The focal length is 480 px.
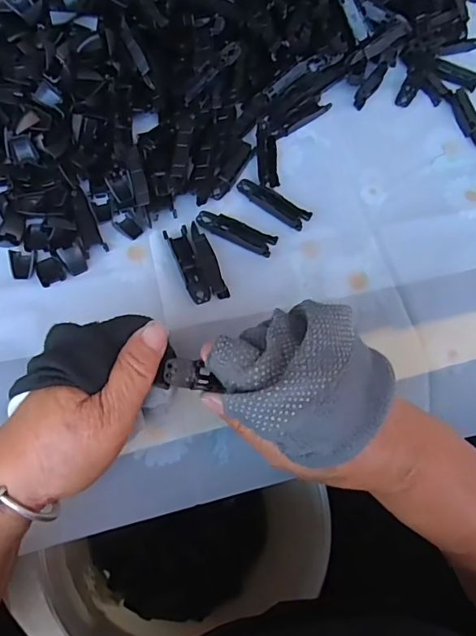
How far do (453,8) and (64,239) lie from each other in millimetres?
442

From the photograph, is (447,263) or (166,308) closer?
(166,308)

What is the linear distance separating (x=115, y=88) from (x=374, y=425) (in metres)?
0.324

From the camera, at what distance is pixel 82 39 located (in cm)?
38.2

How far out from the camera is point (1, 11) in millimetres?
375

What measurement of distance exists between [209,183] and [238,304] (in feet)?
0.340

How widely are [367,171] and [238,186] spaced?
115 millimetres

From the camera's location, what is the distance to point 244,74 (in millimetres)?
411

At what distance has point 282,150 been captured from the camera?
0.416 meters

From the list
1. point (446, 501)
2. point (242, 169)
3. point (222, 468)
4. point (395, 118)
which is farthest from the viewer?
point (395, 118)

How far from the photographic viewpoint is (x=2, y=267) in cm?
35.0

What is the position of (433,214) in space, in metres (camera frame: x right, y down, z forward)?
(0.162, -0.086, 0.409)

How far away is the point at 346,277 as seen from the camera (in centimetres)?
37.8

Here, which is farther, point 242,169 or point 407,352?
point 242,169

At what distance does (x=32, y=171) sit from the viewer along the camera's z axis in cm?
36.8

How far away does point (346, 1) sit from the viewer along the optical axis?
433 millimetres

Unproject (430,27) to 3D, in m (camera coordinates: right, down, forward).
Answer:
(0.184, -0.279, 0.465)

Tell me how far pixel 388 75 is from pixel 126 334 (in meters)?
0.383

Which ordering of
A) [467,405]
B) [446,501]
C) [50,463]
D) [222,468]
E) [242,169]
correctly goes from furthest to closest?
[242,169]
[467,405]
[222,468]
[446,501]
[50,463]

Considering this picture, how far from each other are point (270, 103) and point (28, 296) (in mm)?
268

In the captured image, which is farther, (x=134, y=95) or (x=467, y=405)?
(x=134, y=95)

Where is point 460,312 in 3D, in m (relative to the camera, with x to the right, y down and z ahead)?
(0.167, -0.004, 0.374)

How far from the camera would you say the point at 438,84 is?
0.458 m
